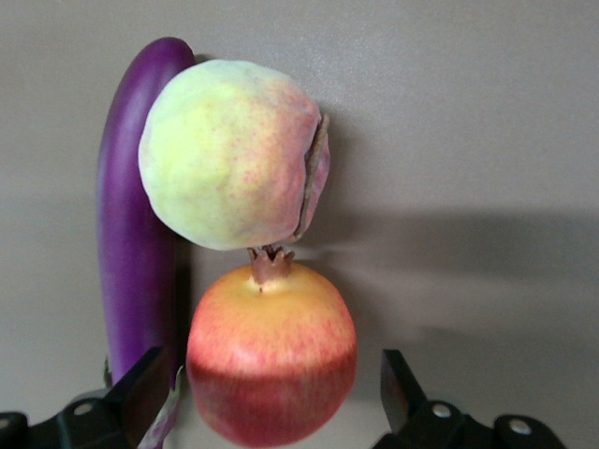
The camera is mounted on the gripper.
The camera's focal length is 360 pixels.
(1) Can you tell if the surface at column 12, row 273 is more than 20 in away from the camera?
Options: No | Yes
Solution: No
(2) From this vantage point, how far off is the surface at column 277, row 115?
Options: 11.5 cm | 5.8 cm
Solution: 11.5 cm
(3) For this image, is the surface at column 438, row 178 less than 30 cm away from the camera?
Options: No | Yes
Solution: Yes
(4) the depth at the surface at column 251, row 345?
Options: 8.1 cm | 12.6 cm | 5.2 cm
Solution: 12.6 cm
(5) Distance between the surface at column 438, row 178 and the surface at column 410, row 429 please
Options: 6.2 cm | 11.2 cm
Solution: 11.2 cm
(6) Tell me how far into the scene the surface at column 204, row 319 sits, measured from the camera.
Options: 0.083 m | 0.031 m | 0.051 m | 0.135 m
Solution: 0.135 m
